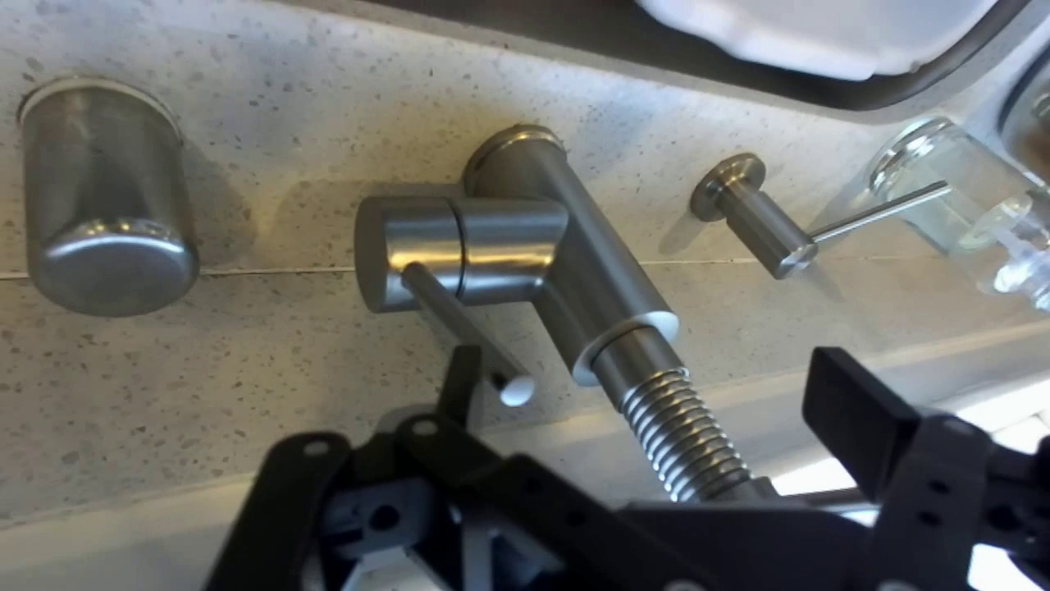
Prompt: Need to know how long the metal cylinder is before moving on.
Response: I'd guess 3.0 inches.

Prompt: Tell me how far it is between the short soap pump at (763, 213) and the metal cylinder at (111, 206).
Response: About 12.7 inches, straight-line.

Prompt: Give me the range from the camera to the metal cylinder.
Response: Close to 6.7 inches.

